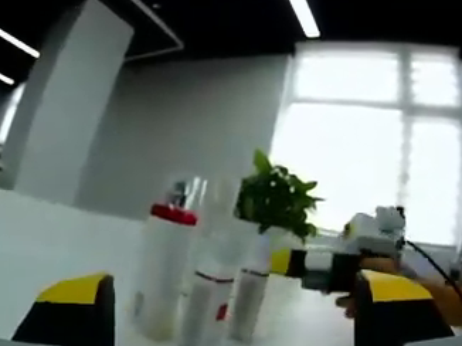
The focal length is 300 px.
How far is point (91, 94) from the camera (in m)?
2.778
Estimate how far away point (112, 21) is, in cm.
289.7
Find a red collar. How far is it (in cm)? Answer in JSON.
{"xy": [173, 214], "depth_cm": 26.4}
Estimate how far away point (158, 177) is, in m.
3.146
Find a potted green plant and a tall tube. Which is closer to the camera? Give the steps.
Potted green plant: pixel (277, 199), depth: about 97.1 cm
Tall tube: pixel (251, 295), depth: about 28.1 cm
Depths: 28.1 < 97.1
Closer to the camera: tall tube
